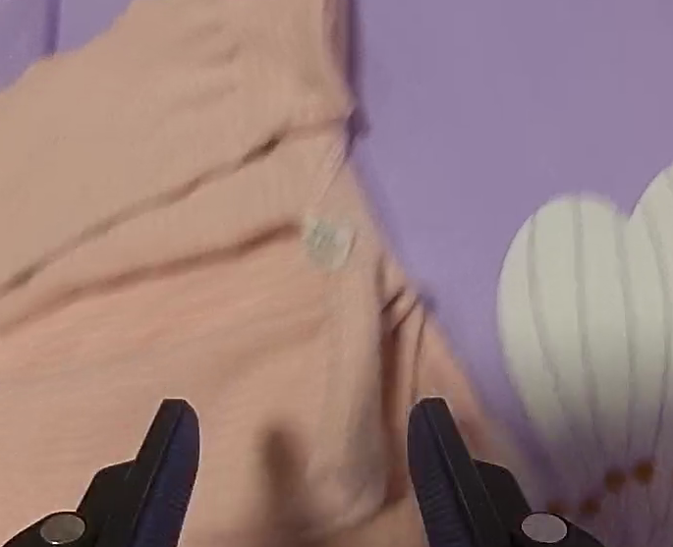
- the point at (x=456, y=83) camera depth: 0.21 metres
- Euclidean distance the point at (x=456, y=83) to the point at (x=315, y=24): 0.06 metres
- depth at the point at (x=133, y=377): 0.20 metres
